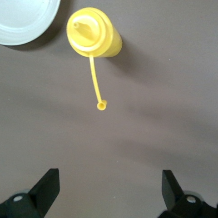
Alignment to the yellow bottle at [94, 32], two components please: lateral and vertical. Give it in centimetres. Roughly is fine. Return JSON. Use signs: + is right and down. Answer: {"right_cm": -2, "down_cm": -13}
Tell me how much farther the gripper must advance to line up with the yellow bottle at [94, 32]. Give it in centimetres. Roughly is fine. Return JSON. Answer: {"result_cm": 2}
